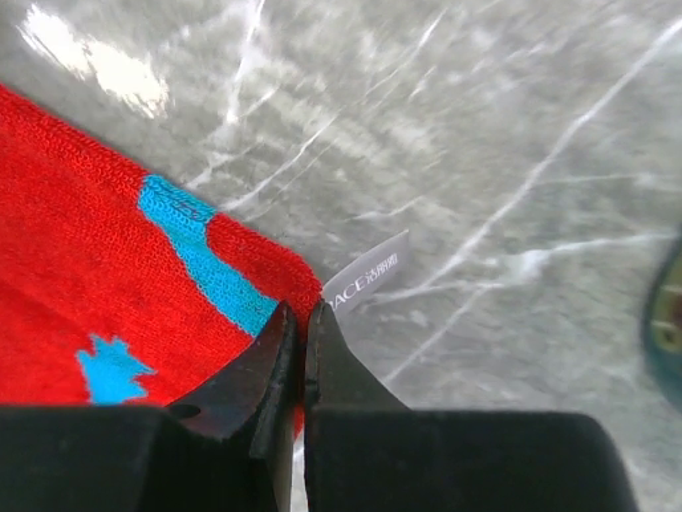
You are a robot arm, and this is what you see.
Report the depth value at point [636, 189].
9.4 inches
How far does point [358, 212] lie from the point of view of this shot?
8.3 inches
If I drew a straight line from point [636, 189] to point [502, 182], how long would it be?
2.6 inches
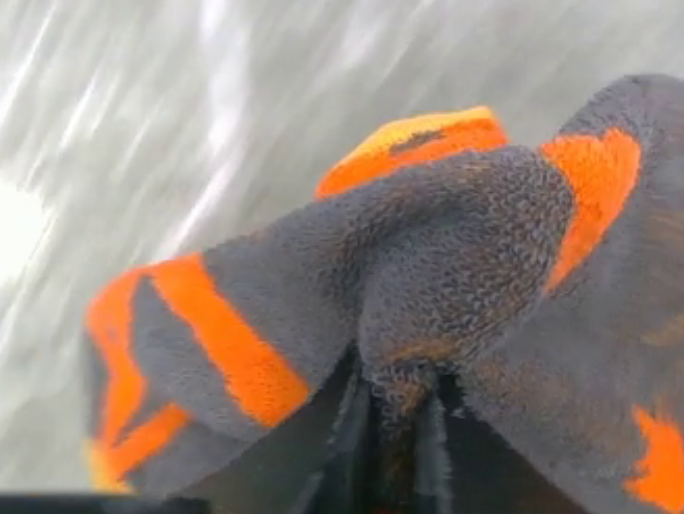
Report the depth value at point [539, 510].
3.0 inches
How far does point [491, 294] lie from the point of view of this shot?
5.1 inches
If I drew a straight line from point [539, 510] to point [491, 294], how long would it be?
2.2 inches
